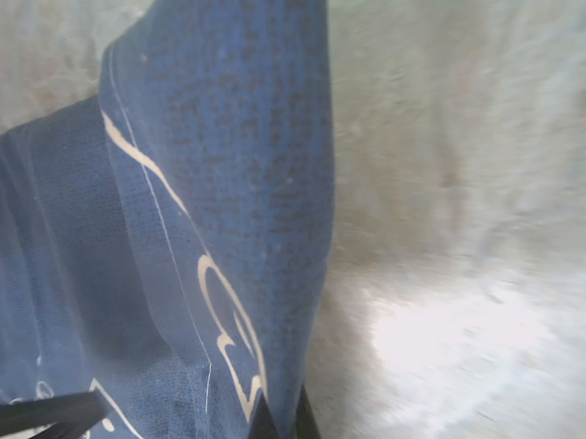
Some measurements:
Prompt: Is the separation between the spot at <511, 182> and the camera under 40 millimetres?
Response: No

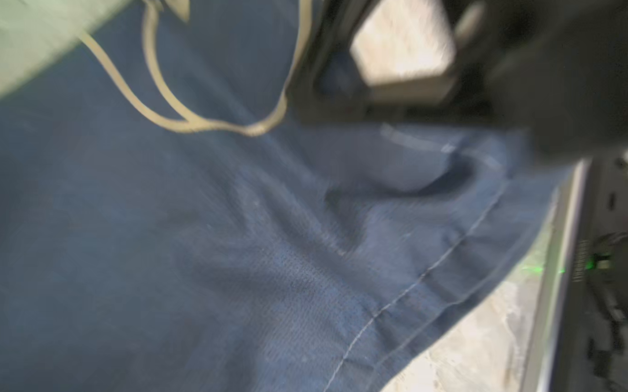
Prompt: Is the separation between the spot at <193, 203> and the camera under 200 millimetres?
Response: Yes

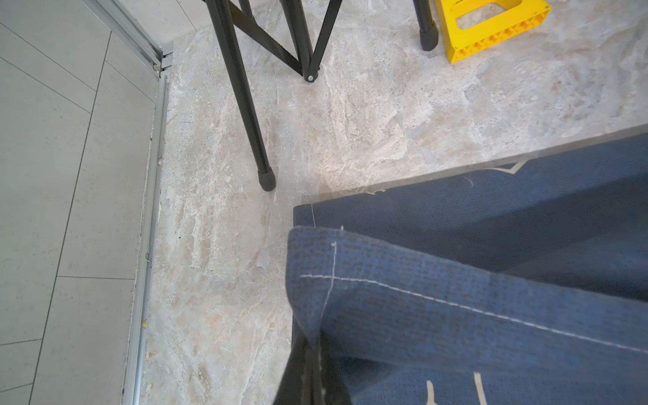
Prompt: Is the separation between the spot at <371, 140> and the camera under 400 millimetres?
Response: Yes

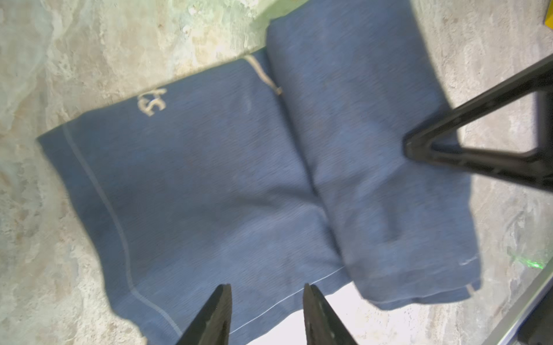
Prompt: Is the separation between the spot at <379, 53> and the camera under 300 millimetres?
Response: Yes

